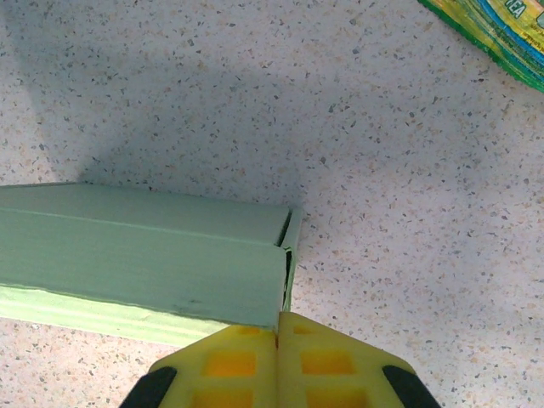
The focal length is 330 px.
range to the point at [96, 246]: 10.4 cm
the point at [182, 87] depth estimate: 21.2 cm
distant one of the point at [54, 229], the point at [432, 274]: the point at [432, 274]
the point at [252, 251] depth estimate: 10.8 cm
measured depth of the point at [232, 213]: 16.6 cm
